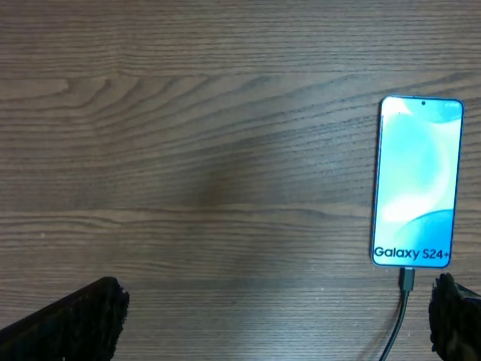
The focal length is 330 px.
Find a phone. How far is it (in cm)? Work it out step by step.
Pixel: (420, 120)
Opposite edges: (411, 266), (423, 97)
Size in pixels = √((423 - 411)² + (266 - 97)²) = 169 px
True size ≈ 15.7 cm
Depth = focal length · true size / size in pixels = 330 · 15.7 / 169 = 30.7 cm
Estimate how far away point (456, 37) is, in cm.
29.8
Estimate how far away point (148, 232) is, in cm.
31.0
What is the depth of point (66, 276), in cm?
31.3
